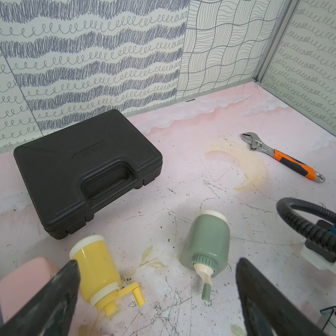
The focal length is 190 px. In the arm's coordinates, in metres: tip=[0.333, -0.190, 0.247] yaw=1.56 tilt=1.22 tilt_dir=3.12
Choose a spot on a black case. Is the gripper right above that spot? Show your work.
Black case: at (87, 171)
Spot straight below the gripper: (150, 322)
Gap right in the image ≈ -0.117 m
Gap up in the image ≈ 0.190 m
Image right, in the arm's axes = (cos(yaw), sin(yaw)) = (cos(1.56), sin(1.56)) = (0.011, 1.000)
Image up, in the arm's axes = (-sin(yaw), cos(yaw)) = (-1.000, 0.011)
Move = gap right × image right + gap up × image up = -0.117 × (0.011, 1.000) + 0.190 × (-1.000, 0.011) = (-0.191, -0.115) m
Goal = tip + move = (0.333, -0.190) + (-0.191, -0.115) = (0.142, -0.305) m
Length of the move = √((-0.191)² + (-0.115)²) = 0.223 m
Lined up (within 0.02 m)? 0.223 ≥ 0.02, so no
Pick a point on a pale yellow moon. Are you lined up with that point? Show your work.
Pale yellow moon: at (258, 167)
Spot straight below the gripper: (150, 322)
Gap right in the image ≈ 0.252 m
Gap up in the image ≈ 0.275 m
Image right, in the arm's axes = (cos(yaw), sin(yaw)) = (cos(1.56), sin(1.56)) = (0.011, 1.000)
Image up, in the arm's axes = (-sin(yaw), cos(yaw)) = (-1.000, 0.011)
Move = gap right × image right + gap up × image up = 0.252 × (0.011, 1.000) + 0.275 × (-1.000, 0.011) = (-0.272, 0.255) m
Goal = tip + move = (0.333, -0.190) + (-0.272, 0.255) = (0.061, 0.065) m
Length of the move = √((-0.272)² + 0.255²) = 0.373 m
Lined up (within 0.02 m)? 0.373 ≥ 0.02, so no
